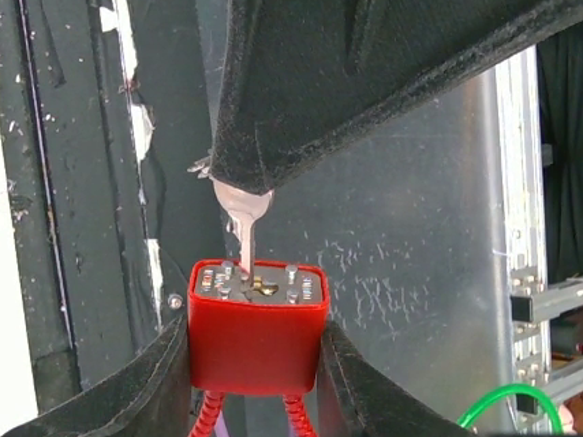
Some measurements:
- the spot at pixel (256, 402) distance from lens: 0.435 m
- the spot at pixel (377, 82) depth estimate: 0.089 m
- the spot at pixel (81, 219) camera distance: 0.367 m
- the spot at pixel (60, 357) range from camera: 0.355 m
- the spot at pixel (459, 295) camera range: 0.594 m
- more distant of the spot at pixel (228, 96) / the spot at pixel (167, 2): The spot at pixel (167, 2)
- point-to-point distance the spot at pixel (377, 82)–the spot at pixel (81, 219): 0.321 m
